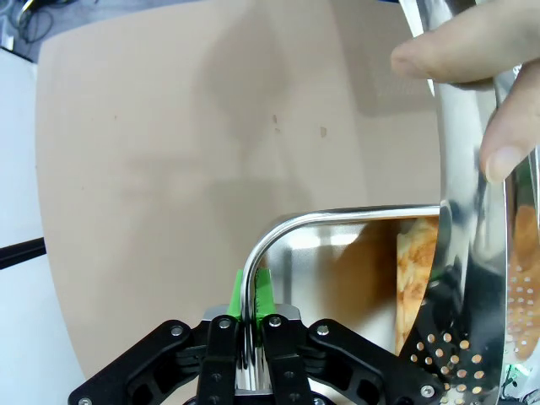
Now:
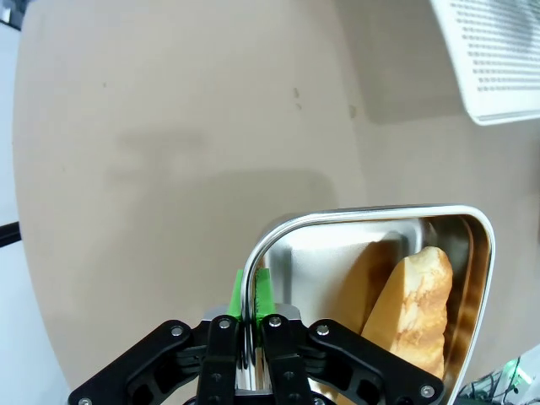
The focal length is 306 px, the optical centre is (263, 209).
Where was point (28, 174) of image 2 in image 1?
[51, 194]
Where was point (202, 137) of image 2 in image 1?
[199, 159]
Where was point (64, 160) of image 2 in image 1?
[83, 182]
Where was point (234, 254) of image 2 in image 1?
[229, 255]
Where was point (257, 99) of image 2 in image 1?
[243, 125]
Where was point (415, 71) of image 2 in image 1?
[379, 90]
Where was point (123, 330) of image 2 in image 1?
[136, 327]
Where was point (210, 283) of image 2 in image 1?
[210, 281]
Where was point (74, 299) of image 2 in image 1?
[93, 302]
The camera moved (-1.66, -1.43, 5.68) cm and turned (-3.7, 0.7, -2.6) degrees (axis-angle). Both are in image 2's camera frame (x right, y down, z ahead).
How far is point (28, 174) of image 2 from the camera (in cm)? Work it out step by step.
In image 1: (51, 194)
Lens distortion: too large to triangulate
Estimated depth ~ 26.4 cm
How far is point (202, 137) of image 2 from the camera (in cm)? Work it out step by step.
In image 1: (199, 159)
Lens distortion: small
With the camera's turn undone = (199, 159) rotated by (3.7, -0.7, 2.6) degrees = (197, 135)
Disparity in x = 197 - 202 = -5 px, too small to triangulate
Estimated depth ~ 27.5 cm
